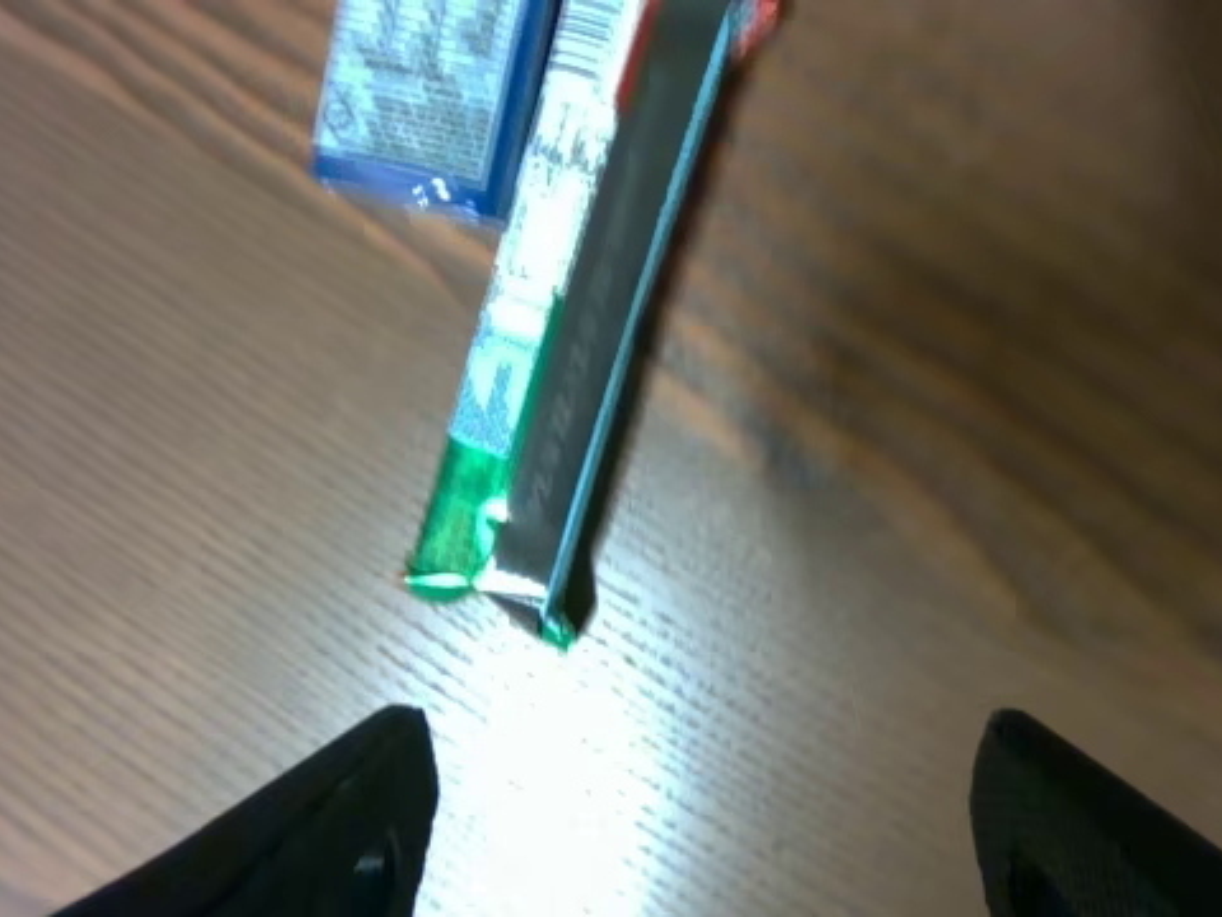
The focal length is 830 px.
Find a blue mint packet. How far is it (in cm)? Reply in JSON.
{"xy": [431, 77], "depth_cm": 14.9}
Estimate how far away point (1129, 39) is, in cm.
15.3
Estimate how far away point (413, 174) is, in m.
0.151
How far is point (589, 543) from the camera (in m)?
0.178
